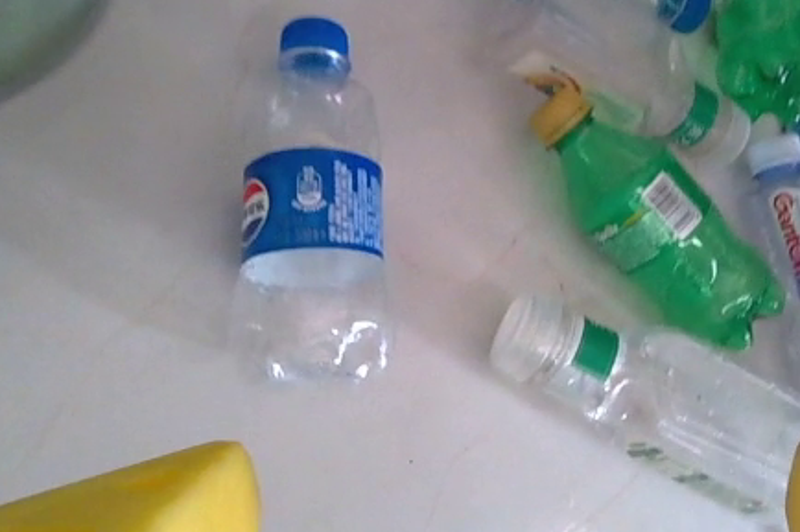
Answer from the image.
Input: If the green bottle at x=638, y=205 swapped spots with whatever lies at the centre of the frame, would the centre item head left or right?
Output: right
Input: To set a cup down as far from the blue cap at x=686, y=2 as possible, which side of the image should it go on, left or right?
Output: left
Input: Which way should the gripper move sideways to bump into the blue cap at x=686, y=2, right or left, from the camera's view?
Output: right
